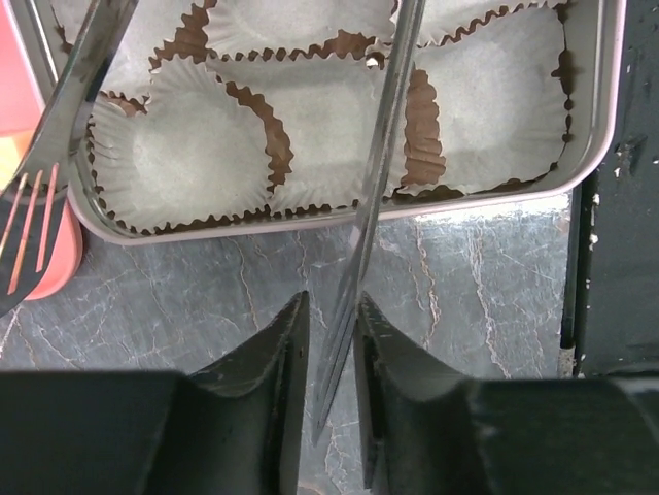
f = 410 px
Measured in 3D, the distance from the surface at <183, 325> to the surface at <224, 252> is 2.0 inches.
The camera is separated from the surface at <241, 44> by 5.7 inches.
As the crow flies, the surface at <213, 357> to the surface at <241, 44> is 6.3 inches.
